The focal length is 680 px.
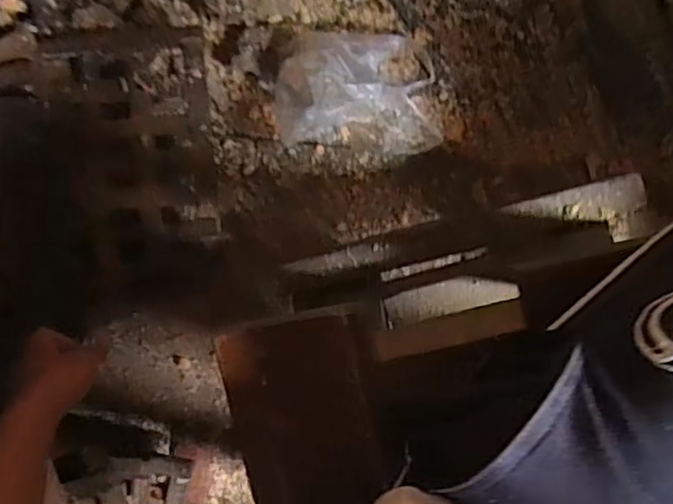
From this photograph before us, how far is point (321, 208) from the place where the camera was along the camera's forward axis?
910 mm

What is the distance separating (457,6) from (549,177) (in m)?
0.248

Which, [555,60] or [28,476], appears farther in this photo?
[555,60]

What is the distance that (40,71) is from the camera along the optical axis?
2.736 feet

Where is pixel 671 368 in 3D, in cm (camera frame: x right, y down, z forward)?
(14.3, 5.0, 29.0)

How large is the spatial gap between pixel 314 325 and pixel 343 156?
49.0cm

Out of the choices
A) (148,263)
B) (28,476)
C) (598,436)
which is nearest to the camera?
(598,436)

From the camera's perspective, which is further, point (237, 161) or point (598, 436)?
point (237, 161)

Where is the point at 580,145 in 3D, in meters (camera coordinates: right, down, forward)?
(0.311, -0.137, 0.867)

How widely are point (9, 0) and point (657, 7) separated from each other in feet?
2.637

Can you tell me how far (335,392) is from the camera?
42.9 centimetres

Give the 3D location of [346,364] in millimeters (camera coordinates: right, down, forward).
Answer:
(7, 70, 427)

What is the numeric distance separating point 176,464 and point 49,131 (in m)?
0.480

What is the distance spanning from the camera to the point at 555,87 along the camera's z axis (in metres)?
0.860

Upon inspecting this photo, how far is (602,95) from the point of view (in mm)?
852

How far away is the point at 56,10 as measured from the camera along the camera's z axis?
2.877 ft

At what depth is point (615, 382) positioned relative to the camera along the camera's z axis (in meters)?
0.298

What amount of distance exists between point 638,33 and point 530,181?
8.53 inches

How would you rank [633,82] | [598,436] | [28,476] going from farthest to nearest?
[633,82]
[28,476]
[598,436]

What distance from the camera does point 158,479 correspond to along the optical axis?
95.4 centimetres

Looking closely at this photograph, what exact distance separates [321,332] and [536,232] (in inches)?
15.89

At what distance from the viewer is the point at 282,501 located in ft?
1.420
